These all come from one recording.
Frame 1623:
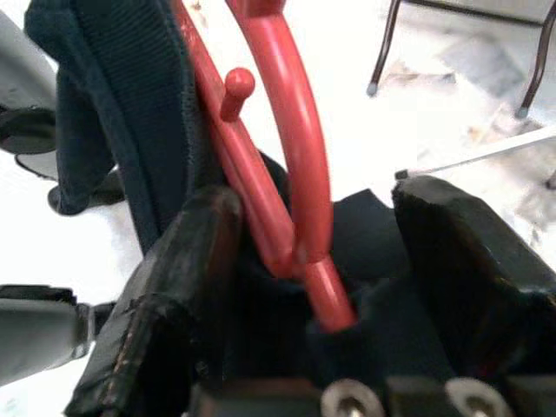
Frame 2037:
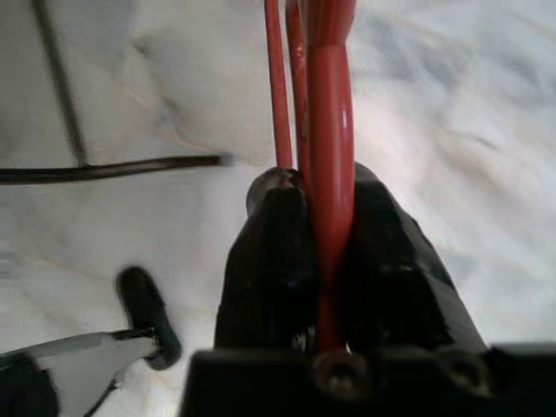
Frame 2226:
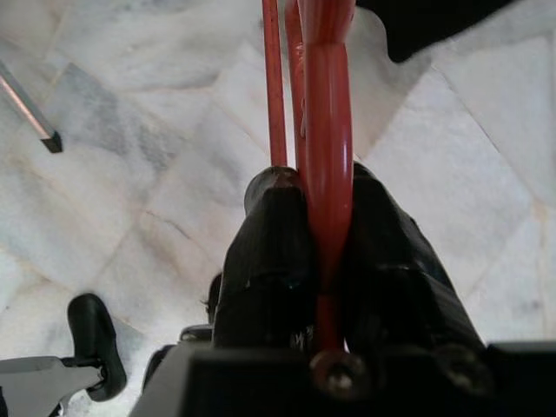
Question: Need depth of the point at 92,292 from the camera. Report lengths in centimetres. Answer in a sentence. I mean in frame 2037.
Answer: From where the picture was taken, the point at 92,292 is about 64.4 cm away.

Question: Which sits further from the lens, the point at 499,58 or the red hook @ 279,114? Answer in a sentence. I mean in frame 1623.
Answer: Of the red hook @ 279,114 and the point at 499,58, the one farther from the camera is the point at 499,58.

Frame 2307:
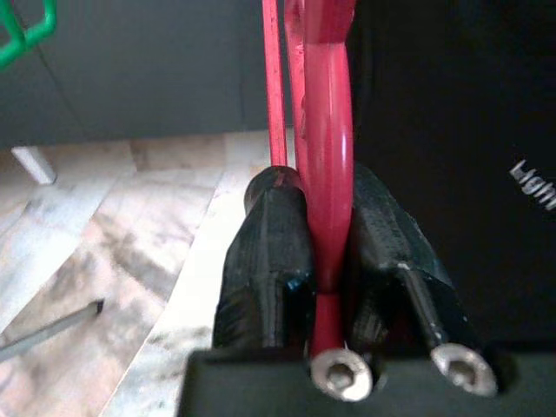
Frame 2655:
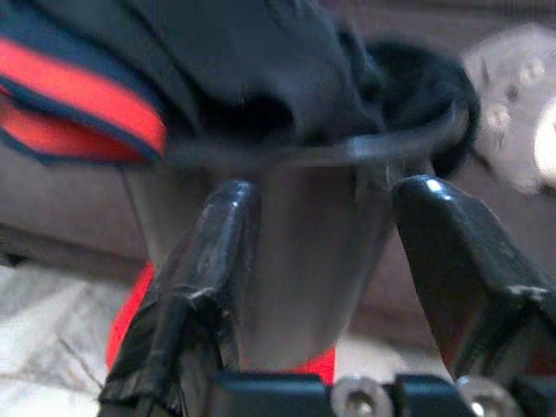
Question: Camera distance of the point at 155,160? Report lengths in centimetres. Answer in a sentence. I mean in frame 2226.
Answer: Looking through the camera, the point at 155,160 is about 64.1 cm away.

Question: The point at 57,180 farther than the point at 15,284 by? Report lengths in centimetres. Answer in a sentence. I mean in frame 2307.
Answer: Seen from the camera, the point at 57,180 lies further off than the point at 15,284 by about 22.1 cm.

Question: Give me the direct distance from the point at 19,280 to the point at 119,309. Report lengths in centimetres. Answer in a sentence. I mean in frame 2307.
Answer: The direct distance between the point at 19,280 and the point at 119,309 works out to 28.4 cm.

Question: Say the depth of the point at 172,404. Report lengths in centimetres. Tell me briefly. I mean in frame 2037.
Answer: The depth of the point at 172,404 is 63.1 cm.

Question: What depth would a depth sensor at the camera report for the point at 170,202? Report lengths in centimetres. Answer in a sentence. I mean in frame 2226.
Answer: The distance between the camera and the point at 170,202 comes out to 63.8 cm.

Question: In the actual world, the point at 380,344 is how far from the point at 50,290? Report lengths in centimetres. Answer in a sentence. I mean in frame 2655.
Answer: The distance separating the point at 380,344 and the point at 50,290 is roughly 86.2 cm.

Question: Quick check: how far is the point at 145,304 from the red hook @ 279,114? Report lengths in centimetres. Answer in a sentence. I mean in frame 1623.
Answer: The estimated distance from the red hook @ 279,114 to the point at 145,304 is 4.4 cm.

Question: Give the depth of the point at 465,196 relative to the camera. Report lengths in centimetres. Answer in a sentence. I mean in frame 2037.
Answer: The point at 465,196 appears at a camera distance of 61.0 cm.

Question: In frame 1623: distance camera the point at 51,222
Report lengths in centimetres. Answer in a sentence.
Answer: The distance between the camera and the point at 51,222 comes out to 70.2 cm.

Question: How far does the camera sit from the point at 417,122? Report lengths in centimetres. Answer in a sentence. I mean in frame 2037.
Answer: The camera sees the point at 417,122 at a depth of 61.5 cm.

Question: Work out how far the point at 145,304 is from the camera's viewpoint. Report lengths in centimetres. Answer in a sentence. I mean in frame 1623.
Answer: The distance between the camera and the point at 145,304 comes out to 5.6 cm.

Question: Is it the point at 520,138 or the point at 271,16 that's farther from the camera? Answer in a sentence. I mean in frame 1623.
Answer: Seen from the camera, of the point at 520,138 and the point at 271,16 the further one is the point at 520,138.

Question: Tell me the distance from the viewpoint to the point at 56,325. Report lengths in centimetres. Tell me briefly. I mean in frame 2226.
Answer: The point at 56,325 is at a depth of 62.9 cm.

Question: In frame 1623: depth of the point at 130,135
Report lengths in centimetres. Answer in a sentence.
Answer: Looking through the camera, the point at 130,135 is about 10.9 cm away.

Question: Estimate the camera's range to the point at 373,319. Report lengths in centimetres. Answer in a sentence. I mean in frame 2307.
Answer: The camera is separated from the point at 373,319 by 6.2 cm.

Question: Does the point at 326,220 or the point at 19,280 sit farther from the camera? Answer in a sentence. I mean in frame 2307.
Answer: Between the point at 326,220 and the point at 19,280, the object deeper in the scene is the point at 19,280.

